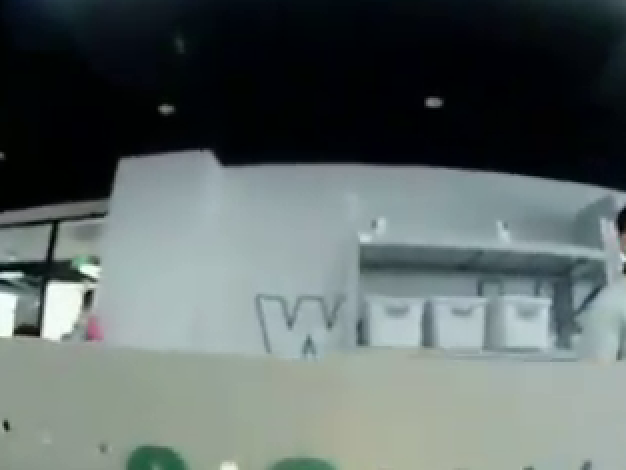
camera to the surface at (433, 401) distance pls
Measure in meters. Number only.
0.13
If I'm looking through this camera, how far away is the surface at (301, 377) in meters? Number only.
0.13
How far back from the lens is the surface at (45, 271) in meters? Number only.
3.34
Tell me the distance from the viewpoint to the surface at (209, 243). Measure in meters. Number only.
2.73
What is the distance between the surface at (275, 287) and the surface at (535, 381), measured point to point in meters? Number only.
2.60
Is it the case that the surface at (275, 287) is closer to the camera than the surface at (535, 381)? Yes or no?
no
